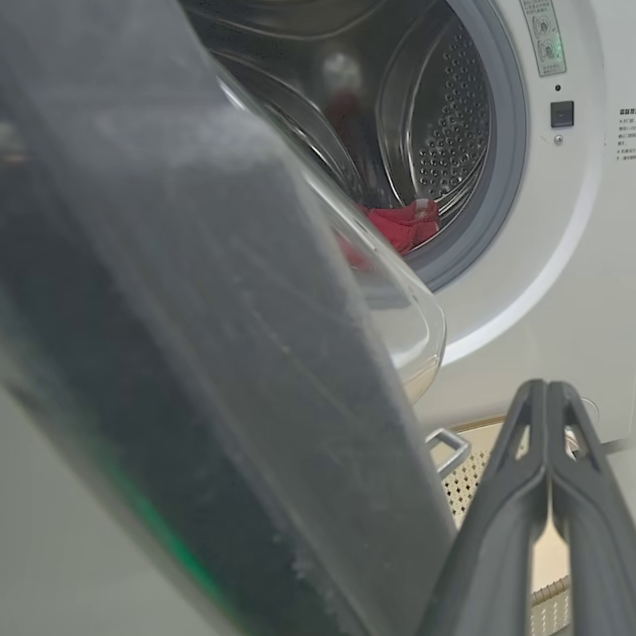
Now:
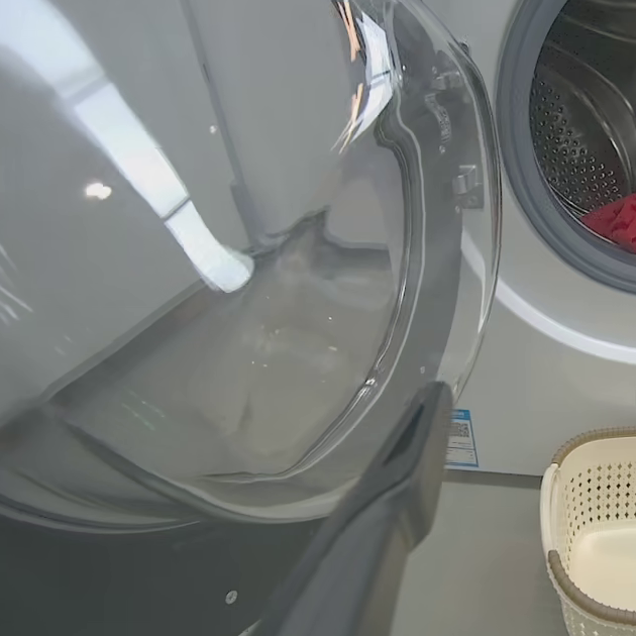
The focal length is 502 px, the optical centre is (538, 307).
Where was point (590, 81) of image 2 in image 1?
[271, 83]
